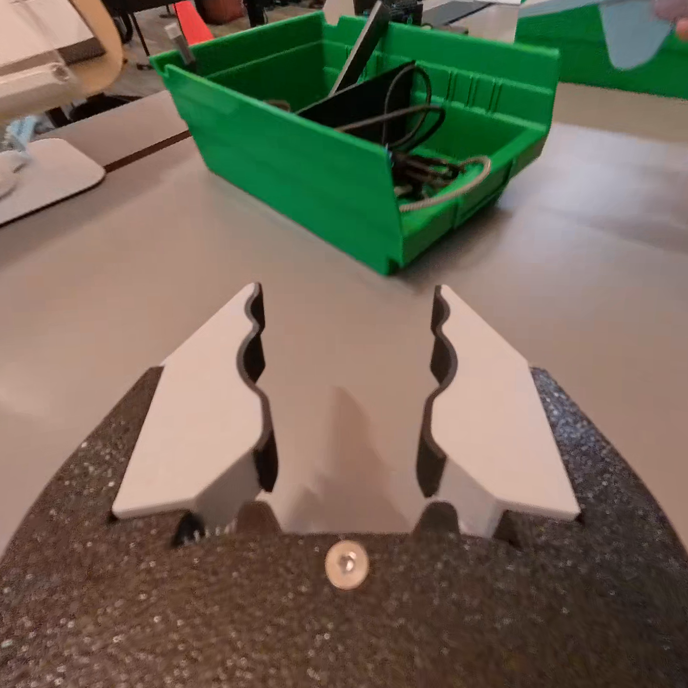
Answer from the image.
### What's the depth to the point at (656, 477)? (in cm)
about 17.8cm

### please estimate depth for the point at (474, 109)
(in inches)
about 12.6in

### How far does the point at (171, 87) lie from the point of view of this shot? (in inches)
about 12.1in

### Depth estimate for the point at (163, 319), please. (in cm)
about 25.6cm

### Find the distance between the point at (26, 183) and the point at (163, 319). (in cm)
about 28.8cm

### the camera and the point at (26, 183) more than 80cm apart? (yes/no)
no

